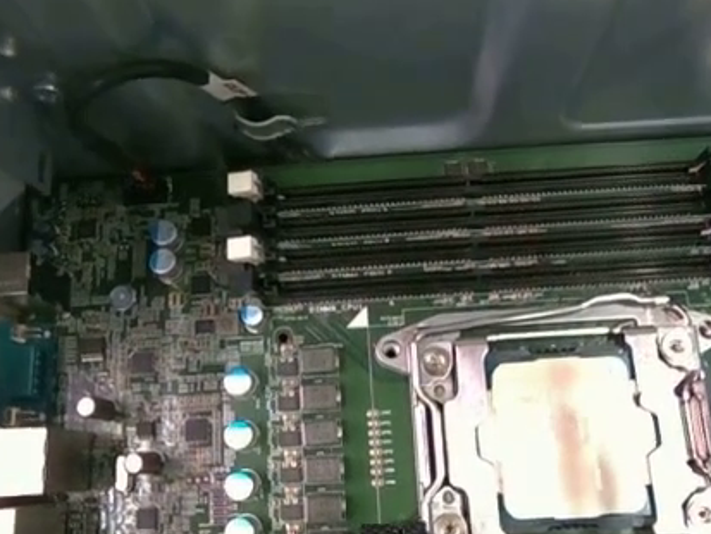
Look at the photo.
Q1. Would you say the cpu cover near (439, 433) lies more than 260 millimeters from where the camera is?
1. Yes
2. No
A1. 2

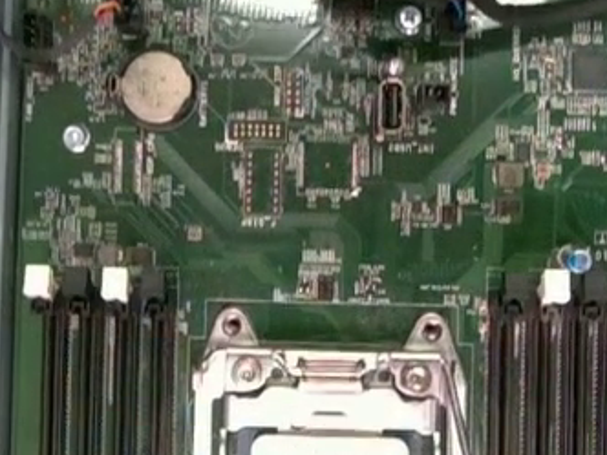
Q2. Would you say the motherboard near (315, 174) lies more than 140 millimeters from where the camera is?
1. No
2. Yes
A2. 2

